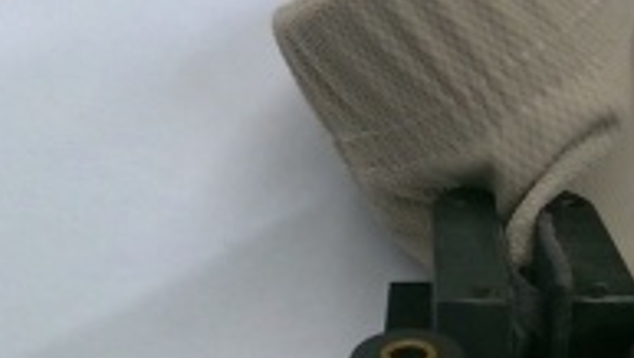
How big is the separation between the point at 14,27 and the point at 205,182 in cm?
5.0

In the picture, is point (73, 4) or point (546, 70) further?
point (73, 4)

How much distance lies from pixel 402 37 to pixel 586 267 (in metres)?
0.04

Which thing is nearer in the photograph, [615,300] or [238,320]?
[615,300]

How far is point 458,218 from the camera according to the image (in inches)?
3.77

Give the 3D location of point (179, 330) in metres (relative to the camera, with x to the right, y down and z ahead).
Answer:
(-0.021, 0.024, 0.117)

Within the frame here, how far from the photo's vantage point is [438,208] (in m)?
0.10

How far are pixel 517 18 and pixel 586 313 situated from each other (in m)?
0.05

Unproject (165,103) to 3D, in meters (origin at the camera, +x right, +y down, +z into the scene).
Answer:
(-0.027, -0.014, 0.141)

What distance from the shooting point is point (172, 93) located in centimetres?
14.2

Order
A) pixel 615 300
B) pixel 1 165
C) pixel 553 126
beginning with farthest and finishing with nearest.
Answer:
1. pixel 1 165
2. pixel 553 126
3. pixel 615 300

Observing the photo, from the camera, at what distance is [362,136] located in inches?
4.33

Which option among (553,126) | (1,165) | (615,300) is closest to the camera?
(615,300)

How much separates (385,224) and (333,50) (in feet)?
0.10

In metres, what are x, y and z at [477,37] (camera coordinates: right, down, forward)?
(0.023, -0.020, 0.100)

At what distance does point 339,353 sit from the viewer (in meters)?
0.12

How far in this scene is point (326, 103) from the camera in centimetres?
11.1

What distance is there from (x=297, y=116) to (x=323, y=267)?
0.107 feet

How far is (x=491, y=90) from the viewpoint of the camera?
0.329 ft

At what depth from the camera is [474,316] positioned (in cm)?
7.7

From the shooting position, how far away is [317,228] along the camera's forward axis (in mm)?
128

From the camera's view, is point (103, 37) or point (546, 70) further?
point (103, 37)
